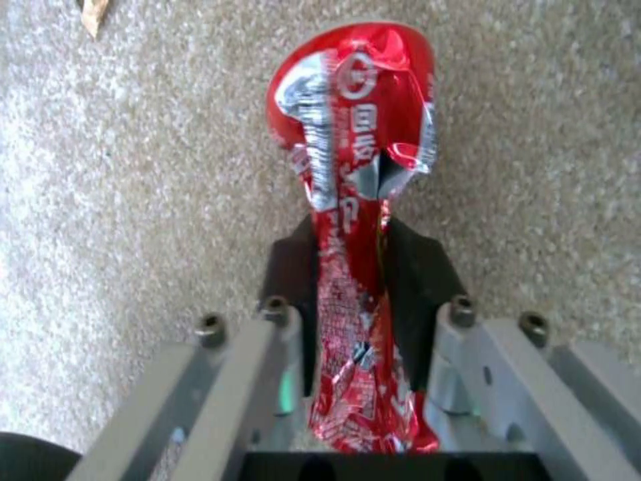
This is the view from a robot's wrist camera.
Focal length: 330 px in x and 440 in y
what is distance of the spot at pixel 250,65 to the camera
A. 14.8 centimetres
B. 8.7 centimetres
A
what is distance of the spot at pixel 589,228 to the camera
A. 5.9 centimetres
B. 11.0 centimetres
B
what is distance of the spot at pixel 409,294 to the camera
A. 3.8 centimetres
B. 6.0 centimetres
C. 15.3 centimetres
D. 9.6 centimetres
D
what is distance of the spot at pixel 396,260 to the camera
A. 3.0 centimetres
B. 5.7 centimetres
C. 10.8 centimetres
C
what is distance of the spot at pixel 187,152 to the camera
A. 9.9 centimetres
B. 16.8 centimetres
B
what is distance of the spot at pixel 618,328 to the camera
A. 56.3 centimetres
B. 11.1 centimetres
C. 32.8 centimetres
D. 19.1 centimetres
B
